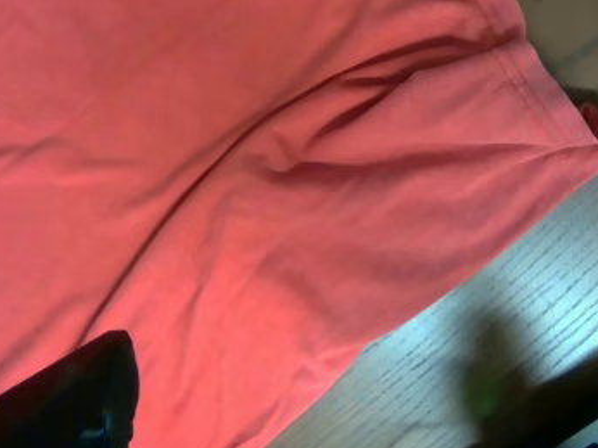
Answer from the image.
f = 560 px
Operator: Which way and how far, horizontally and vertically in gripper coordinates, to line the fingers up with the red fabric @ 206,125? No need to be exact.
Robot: Move 10 cm left and 4 cm down.
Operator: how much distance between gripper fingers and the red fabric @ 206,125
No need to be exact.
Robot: 26 cm from the fingertips.
